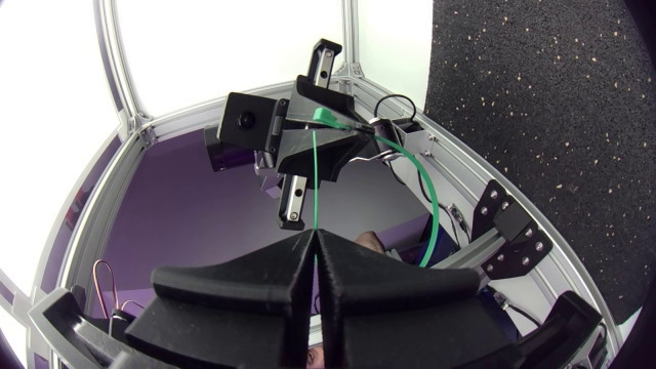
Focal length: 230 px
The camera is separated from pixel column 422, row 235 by 169 cm.
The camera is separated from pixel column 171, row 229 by 144 cm.
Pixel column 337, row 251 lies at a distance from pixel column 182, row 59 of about 74 cm.
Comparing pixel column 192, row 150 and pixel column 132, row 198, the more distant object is pixel column 192, row 150.
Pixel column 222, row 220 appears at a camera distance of 154 cm.
